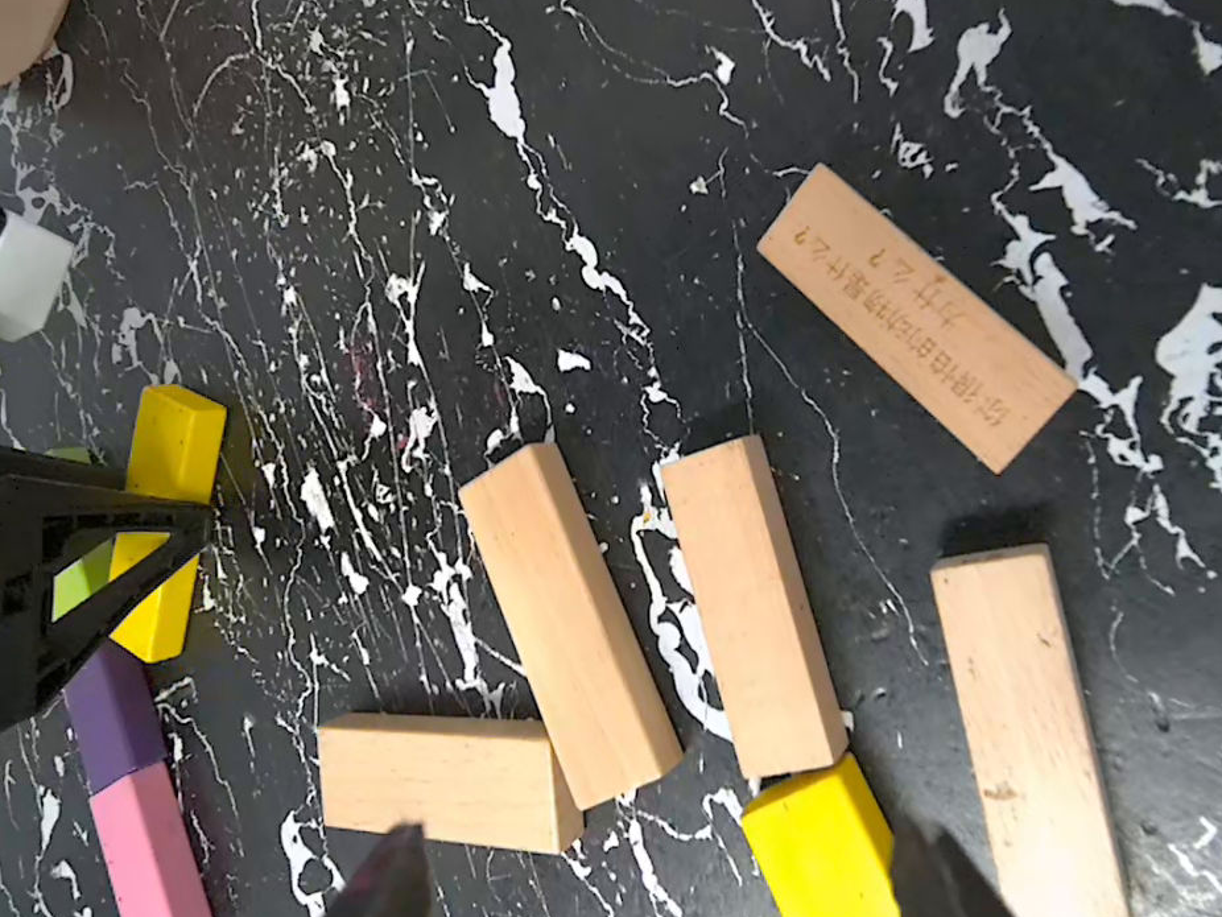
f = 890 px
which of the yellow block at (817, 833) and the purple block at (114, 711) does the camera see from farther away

It's the purple block.

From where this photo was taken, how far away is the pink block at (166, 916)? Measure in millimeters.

Roughly 315mm.

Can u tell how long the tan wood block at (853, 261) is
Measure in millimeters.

Estimated 75mm.

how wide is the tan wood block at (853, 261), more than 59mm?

No.

